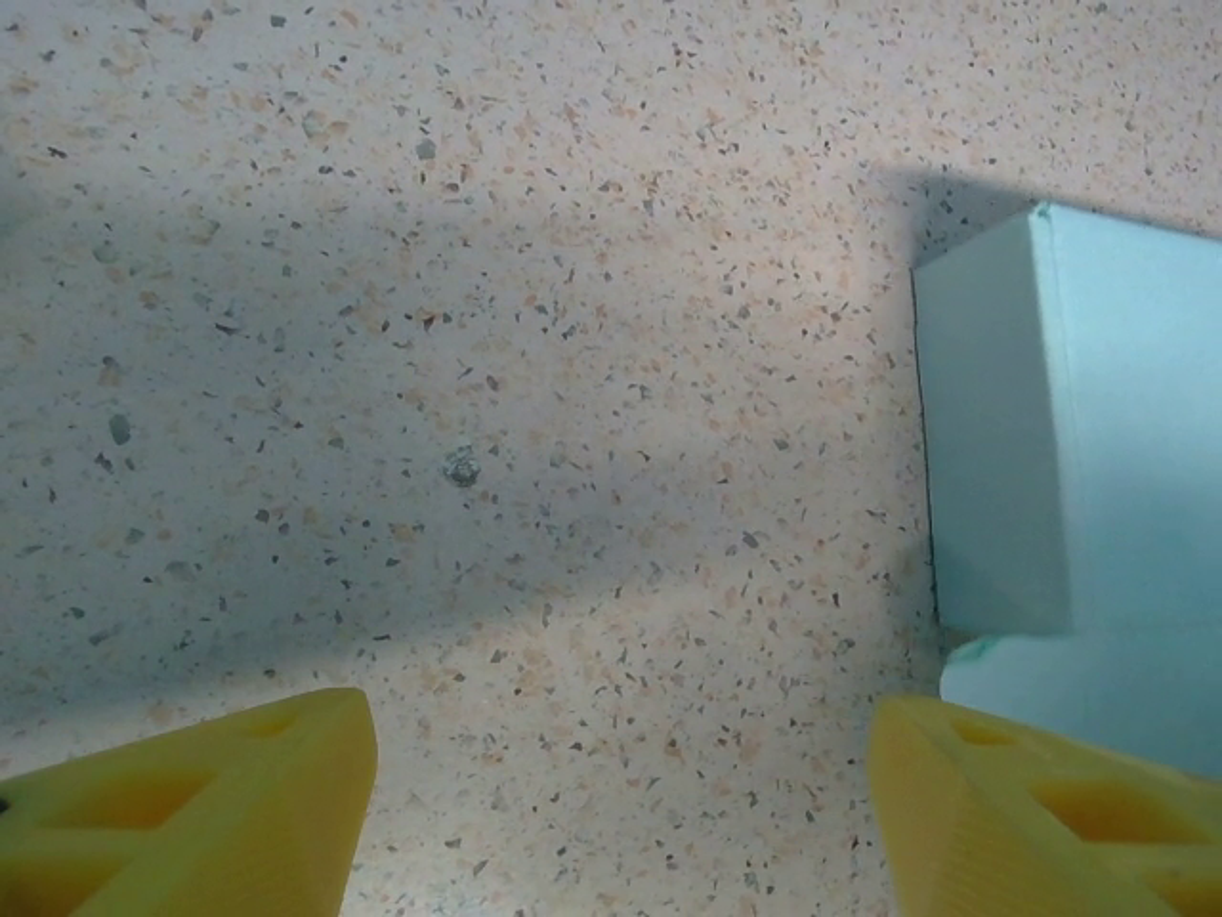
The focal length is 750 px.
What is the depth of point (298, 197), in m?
0.15
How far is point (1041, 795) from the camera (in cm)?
6.8
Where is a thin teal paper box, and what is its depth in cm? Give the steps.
Position in the image: (1072, 325)
Opposite edges: (1068, 209), (1068, 631)
Size in pixels = 631 - 209 = 422 px
True size: about 10.1 cm
Distance = focal length * true size / size in pixels = 750 * 10.1 / 422 = 18.0 cm
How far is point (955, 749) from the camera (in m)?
0.07
